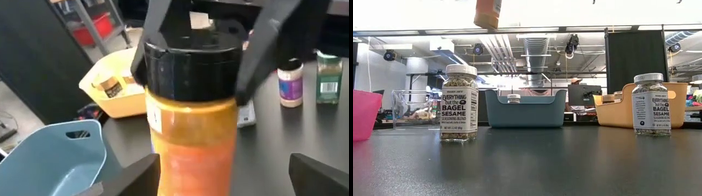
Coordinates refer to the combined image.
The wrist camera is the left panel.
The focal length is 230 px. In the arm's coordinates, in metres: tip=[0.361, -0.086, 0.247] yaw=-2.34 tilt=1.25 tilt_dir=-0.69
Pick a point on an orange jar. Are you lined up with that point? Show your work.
Orange jar: at (189, 169)
Going straight down, the gripper lands at: (226, 162)
Gap right in the picture ≈ -0.018 m
Gap up in the picture ≈ 0.000 m
Picture right, in the arm's axes = (cos(yaw), sin(yaw)) = (cos(-2.34), sin(-2.34)) = (-0.696, -0.718)
Picture up, in the arm's axes = (-sin(yaw), cos(yaw)) = (0.718, -0.696)
Move = gap right × picture right + gap up × picture up = -0.018 × (-0.696, -0.718) + 0.000 × (0.718, -0.696) = (0.013, 0.013) m
Goal = tip + move = (0.361, -0.086) + (0.013, 0.013) = (0.374, -0.073) m
Distance to move = √(0.013² + 0.013²) = 0.018 m
Lined up (within 0.02 m)? 0.018 < 0.02, so yes
